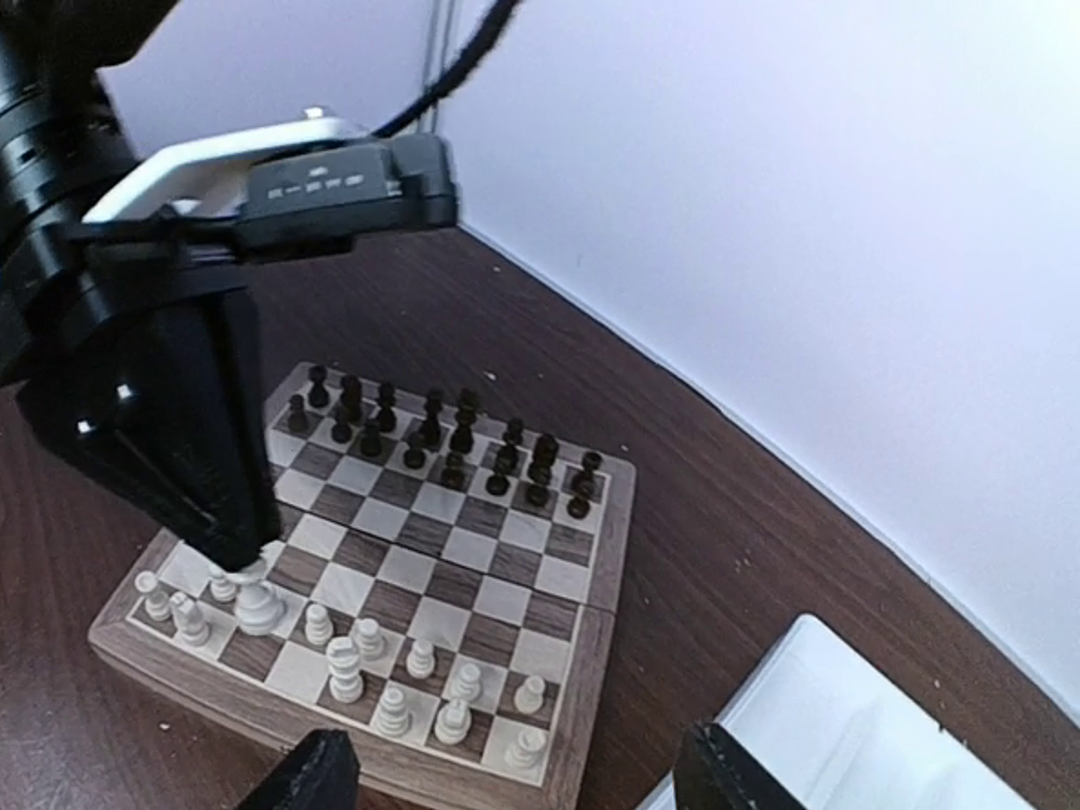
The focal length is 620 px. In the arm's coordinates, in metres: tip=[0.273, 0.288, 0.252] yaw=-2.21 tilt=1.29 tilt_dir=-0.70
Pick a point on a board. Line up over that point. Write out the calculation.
Board: pixel (507, 581)
Going straight down, the gripper lands: below the image
Offset right in the image: about 0.035 m
Offset up in the image: about 0.191 m
Image right, in the arm's axes = (cos(yaw), sin(yaw)) = (cos(-2.21), sin(-2.21)) = (-0.597, -0.803)
Image up, in the arm's axes = (-sin(yaw), cos(yaw)) = (0.803, -0.597)
Move = offset right * image right + offset up * image up = 0.035 * (-0.597, -0.803) + 0.191 * (0.803, -0.597) = (0.132, -0.142) m
Goal = tip + move = (0.273, 0.288) + (0.132, -0.142) = (0.405, 0.146) m
Distance to move = sqrt(0.132^2 + (-0.142)^2) = 0.194 m
Already lined up (within 0.02 m)? 0.194 >= 0.02, so no
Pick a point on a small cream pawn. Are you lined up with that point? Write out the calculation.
Small cream pawn: pixel (146, 583)
Going straight down, the gripper lands: below the image
Offset right in the image: about -0.182 m
Offset up in the image: about 0.150 m
Image right, in the arm's axes = (cos(yaw), sin(yaw)) = (cos(-2.21), sin(-2.21)) = (-0.597, -0.803)
Image up, in the arm's axes = (-sin(yaw), cos(yaw)) = (0.803, -0.597)
Move = offset right * image right + offset up * image up = -0.182 * (-0.597, -0.803) + 0.150 * (0.803, -0.597) = (0.229, 0.057) m
Goal = tip + move = (0.273, 0.288) + (0.229, 0.057) = (0.502, 0.345) m
Distance to move = sqrt(0.229^2 + 0.057^2) = 0.236 m
Lined up (within 0.02 m)? 0.236 >= 0.02, so no
